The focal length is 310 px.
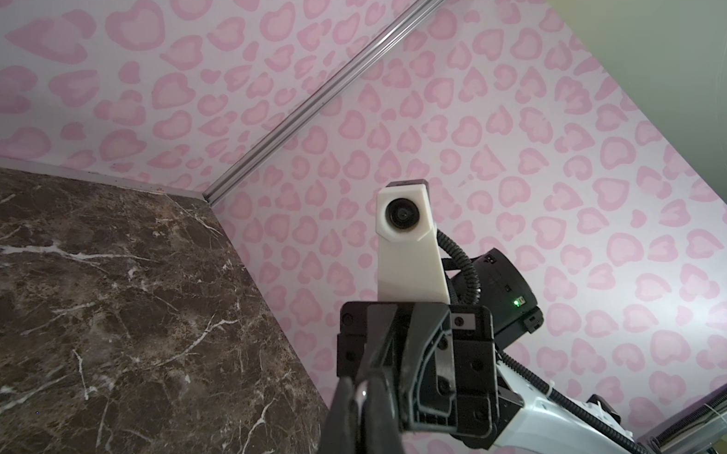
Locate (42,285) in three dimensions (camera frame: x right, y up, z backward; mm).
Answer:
(-375, -63, -355)

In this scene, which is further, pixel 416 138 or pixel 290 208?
pixel 290 208

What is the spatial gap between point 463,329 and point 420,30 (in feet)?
2.524

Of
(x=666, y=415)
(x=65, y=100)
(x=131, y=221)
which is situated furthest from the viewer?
(x=666, y=415)

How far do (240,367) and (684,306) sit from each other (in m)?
0.904

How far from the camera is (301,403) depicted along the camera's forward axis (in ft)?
2.107

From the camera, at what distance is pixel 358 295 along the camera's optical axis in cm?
79.0

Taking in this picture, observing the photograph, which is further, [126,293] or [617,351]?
[617,351]

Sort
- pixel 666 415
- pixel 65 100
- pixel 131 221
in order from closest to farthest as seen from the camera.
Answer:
1. pixel 65 100
2. pixel 131 221
3. pixel 666 415

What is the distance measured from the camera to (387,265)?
0.705 feet

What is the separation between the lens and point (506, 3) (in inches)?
28.90

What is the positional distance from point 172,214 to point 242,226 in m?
0.220

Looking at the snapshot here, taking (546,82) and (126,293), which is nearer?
(126,293)

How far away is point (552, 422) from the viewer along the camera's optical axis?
301 mm

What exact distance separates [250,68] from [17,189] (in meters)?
0.384

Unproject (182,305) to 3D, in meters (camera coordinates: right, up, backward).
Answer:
(-0.304, -0.124, -0.519)

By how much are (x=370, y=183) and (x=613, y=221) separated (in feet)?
1.813

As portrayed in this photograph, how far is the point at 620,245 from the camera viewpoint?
696 mm

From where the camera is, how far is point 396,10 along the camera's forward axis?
2.362ft

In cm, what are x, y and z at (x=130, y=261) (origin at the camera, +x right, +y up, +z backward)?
(-36.5, -5.0, -47.9)

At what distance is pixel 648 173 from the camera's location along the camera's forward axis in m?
0.693

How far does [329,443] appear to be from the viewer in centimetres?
6.9

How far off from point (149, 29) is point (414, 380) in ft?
1.733
